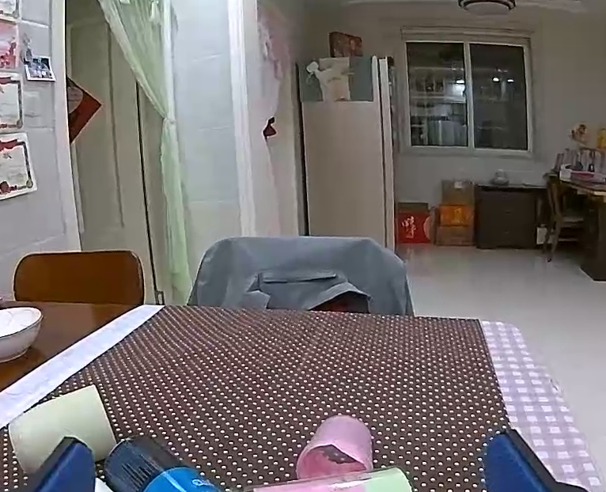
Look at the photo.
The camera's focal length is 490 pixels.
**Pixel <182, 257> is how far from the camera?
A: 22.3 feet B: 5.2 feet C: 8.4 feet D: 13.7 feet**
C

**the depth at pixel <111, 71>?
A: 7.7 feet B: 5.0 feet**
A

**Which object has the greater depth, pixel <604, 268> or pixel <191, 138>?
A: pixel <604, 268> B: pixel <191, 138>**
A

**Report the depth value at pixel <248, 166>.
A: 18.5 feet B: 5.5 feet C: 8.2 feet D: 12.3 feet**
C

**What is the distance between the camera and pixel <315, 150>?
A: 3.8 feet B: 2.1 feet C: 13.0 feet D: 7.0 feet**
C

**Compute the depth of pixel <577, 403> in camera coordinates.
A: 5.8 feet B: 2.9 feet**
A

